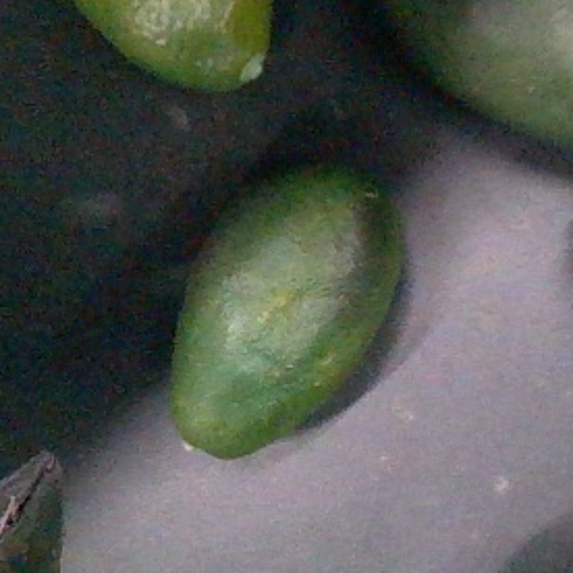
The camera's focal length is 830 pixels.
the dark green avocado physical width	6 cm.
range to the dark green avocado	22 cm.
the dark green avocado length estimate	9 cm.
